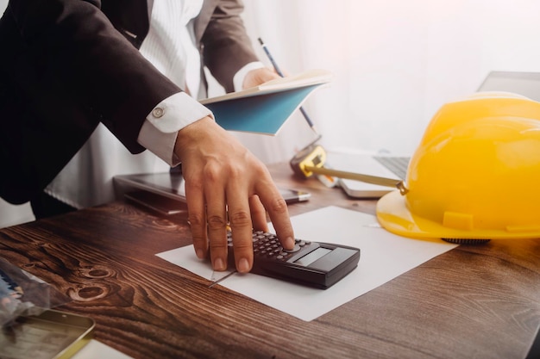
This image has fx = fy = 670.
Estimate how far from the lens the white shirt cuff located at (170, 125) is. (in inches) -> 28.0
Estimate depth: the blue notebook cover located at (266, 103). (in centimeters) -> 83.0
